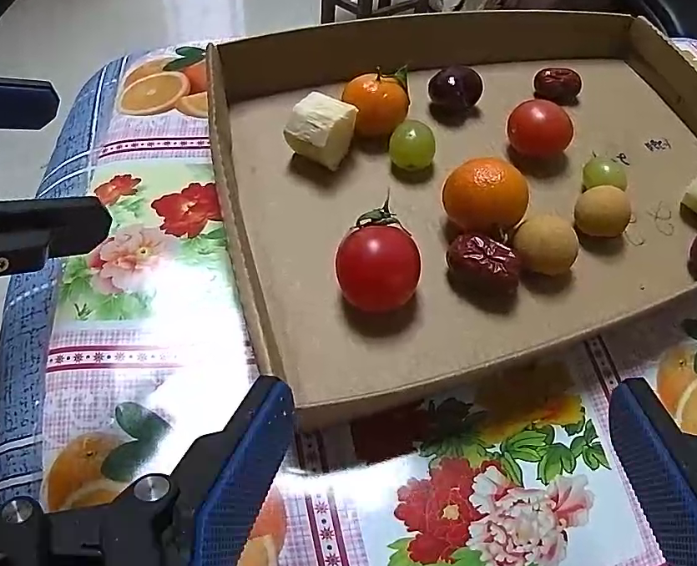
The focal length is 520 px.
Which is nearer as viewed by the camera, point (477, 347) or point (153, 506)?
point (153, 506)

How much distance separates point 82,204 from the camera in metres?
0.129

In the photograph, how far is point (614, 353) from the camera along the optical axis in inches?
7.62

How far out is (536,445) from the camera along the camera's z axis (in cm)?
17.4

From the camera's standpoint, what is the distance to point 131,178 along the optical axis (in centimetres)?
24.0

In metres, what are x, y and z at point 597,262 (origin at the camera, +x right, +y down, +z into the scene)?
(0.113, -0.008, 0.215)

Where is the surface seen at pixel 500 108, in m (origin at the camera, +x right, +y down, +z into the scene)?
(0.085, -0.100, 0.274)

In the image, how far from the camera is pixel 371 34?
272mm

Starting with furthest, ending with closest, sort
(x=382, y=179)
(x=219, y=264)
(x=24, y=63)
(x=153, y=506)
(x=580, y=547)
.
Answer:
(x=24, y=63) → (x=382, y=179) → (x=219, y=264) → (x=580, y=547) → (x=153, y=506)

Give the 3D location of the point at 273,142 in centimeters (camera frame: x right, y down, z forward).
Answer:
(-4.0, -7.1, 25.7)

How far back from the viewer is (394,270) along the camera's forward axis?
0.601 feet

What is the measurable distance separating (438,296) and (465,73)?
13.0 cm

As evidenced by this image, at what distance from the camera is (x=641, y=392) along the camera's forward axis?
98 mm

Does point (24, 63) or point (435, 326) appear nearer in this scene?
point (435, 326)

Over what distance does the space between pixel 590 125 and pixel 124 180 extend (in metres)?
0.261

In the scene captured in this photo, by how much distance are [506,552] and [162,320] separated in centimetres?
15.4

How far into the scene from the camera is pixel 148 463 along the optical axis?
0.540ft

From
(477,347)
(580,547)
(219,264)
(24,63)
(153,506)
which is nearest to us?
(153,506)

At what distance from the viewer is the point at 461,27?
0.281 meters

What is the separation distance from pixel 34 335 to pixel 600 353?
24.1 centimetres

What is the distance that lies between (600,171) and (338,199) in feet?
0.420

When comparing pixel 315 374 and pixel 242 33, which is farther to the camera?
pixel 242 33

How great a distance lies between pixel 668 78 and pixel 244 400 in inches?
13.33
